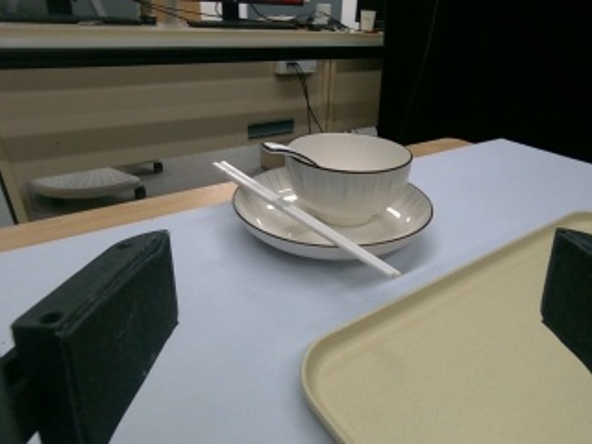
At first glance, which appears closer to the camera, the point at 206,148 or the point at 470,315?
the point at 470,315

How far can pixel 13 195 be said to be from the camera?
123.9 cm

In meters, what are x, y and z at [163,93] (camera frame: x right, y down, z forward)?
(-0.434, -0.424, 1.341)

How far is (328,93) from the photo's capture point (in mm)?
1619

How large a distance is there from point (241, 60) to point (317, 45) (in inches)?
12.80

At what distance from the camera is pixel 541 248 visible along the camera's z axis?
349 mm

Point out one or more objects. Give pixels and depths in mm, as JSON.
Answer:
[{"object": "tray", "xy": [439, 341], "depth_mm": 246}, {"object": "plate", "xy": [404, 217], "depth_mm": 375}, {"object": "chopsticks", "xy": [311, 222], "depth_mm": 309}]

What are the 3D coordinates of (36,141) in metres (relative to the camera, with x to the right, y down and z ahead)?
(-0.762, -0.237, 1.209)

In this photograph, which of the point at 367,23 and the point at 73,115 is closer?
the point at 73,115

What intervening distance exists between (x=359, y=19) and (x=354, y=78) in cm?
26.3

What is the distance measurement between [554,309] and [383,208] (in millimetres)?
262

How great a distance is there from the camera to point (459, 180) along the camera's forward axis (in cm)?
50.0

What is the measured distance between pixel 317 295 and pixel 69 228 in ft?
0.91

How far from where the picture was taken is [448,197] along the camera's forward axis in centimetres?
45.6

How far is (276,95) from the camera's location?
155.5 cm

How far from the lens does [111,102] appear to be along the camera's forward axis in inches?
50.05

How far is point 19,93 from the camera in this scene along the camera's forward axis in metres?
1.14

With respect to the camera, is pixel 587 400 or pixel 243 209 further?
pixel 243 209
